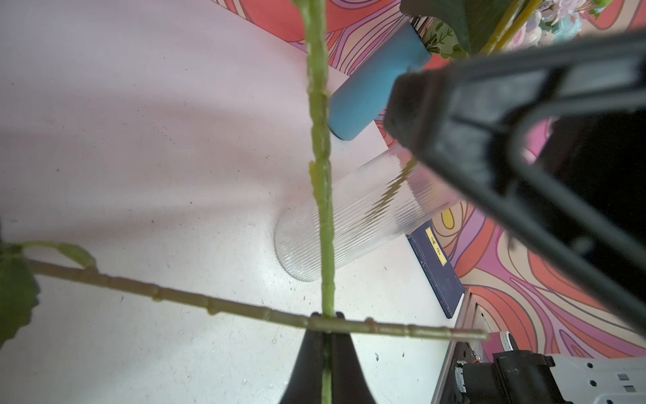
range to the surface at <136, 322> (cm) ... 16
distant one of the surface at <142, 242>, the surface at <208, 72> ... surface at <208, 72>
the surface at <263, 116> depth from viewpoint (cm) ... 36
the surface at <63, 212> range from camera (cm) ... 16
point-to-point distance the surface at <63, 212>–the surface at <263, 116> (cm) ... 25
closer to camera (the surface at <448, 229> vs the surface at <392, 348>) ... surface at <392, 348>
